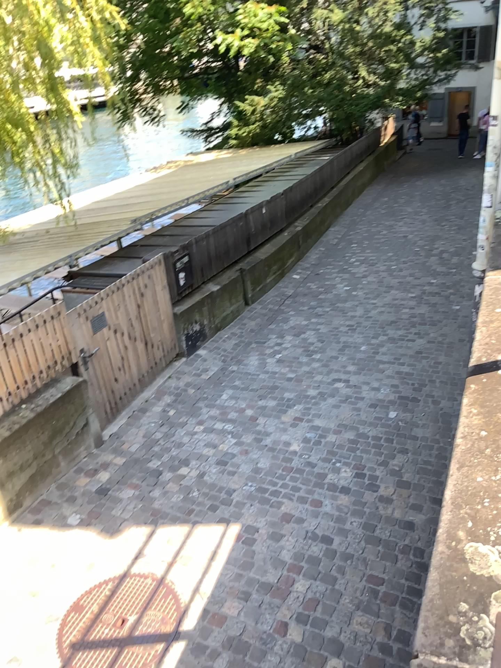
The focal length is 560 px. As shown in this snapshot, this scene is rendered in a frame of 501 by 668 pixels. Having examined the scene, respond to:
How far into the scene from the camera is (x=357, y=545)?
3562 mm

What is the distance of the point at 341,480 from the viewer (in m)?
4.17

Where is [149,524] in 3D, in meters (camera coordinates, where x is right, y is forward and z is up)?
(-0.73, 3.94, -1.36)

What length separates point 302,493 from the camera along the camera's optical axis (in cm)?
409

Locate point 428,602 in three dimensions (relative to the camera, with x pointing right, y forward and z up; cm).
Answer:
(45, 143, -70)

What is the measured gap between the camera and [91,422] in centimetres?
480

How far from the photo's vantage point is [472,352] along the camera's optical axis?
2354 mm

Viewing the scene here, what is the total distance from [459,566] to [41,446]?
11.5ft

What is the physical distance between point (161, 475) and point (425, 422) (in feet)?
7.32

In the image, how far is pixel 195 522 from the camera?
3.93 metres

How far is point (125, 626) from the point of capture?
3.15 metres

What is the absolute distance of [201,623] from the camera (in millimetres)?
3123

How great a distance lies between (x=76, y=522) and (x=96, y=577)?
59 cm

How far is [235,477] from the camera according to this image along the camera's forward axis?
4.33 m

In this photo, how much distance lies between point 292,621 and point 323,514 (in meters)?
0.88

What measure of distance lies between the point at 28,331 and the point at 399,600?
3.08 m

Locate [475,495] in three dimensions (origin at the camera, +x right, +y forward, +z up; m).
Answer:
(0.68, 1.68, -0.50)
